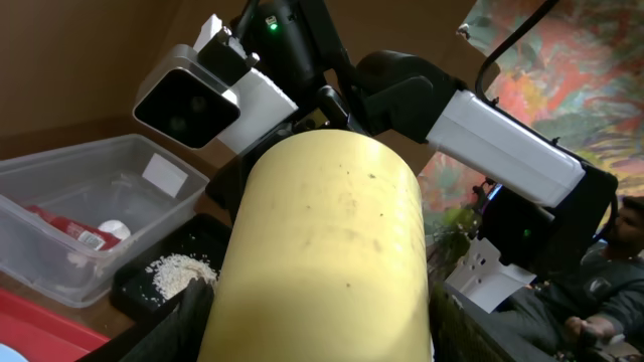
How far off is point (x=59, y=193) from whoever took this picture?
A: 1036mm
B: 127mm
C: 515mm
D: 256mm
C
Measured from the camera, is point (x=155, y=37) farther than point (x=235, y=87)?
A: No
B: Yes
B
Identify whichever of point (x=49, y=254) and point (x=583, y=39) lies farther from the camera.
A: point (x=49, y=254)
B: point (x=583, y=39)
B
